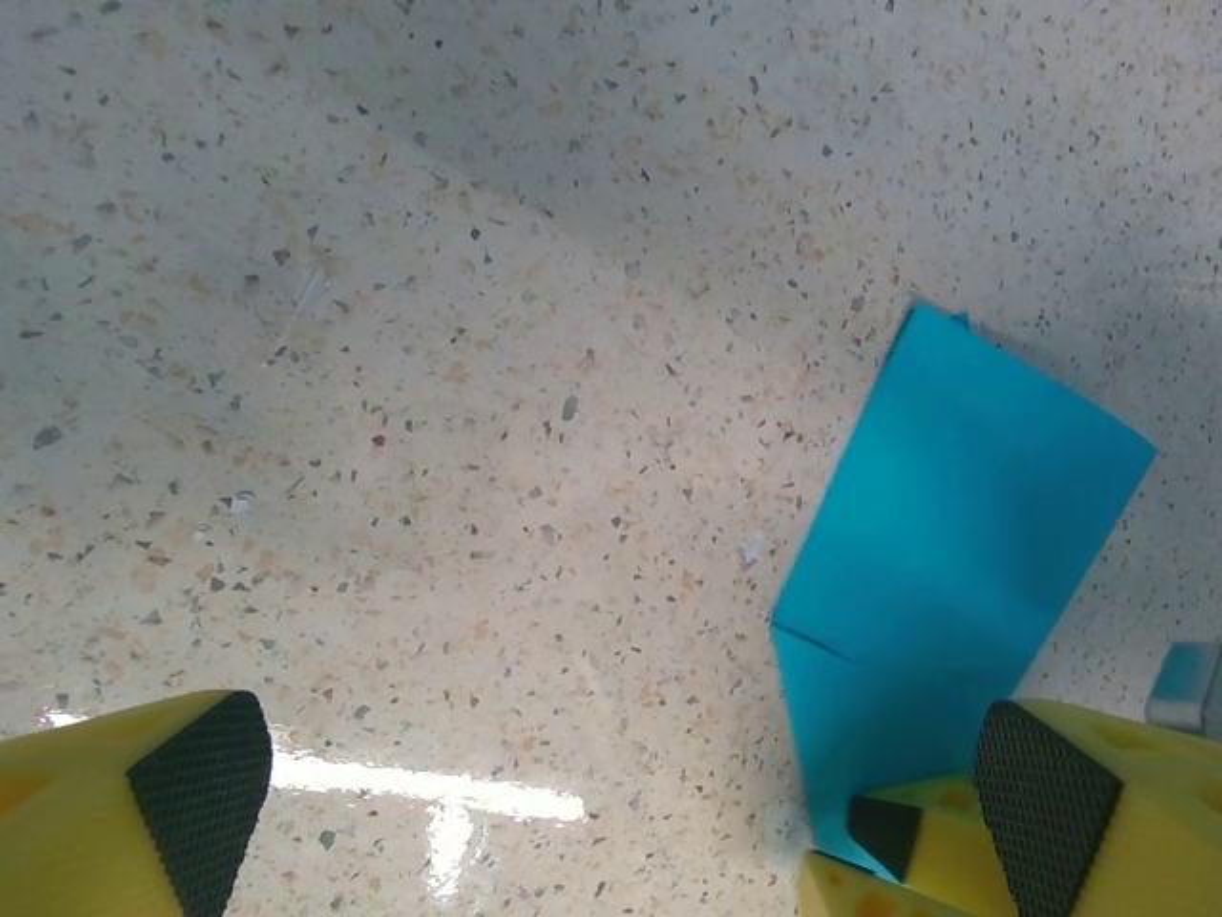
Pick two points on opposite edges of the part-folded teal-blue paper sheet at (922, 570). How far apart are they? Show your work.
Physical span ~ 14.3 cm
Endpoints: (804, 773), (1039, 373)
Span in pixels = sqrt((1039 - 804)**2 + (773 - 373)**2) = 464 px
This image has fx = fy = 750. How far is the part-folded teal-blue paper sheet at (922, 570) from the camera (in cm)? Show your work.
Distance = focal length * physical span / span in pixels = 750 * 14.3 / 464 = 23.1 cm
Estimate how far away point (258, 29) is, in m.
0.128
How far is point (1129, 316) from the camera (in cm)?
24.7
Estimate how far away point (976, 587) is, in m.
0.236
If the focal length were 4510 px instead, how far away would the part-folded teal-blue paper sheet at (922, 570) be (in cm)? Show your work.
Distance = focal length * physical span / span in pixels = 4510 * 14.3 / 464 = 139.0 cm
